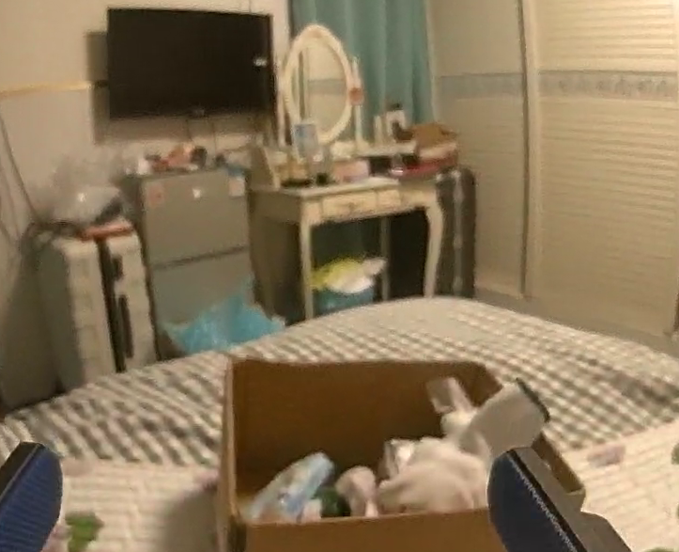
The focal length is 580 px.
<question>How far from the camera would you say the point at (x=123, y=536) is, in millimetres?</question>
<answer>374 millimetres</answer>
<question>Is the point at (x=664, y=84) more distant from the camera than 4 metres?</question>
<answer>No</answer>
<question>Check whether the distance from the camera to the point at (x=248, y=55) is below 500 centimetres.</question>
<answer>Yes</answer>
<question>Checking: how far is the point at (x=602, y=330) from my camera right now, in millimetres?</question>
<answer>2413 millimetres</answer>
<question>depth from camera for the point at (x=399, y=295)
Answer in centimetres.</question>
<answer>278.0 centimetres</answer>
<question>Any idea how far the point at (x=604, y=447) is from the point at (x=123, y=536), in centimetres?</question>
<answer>44.9 centimetres</answer>
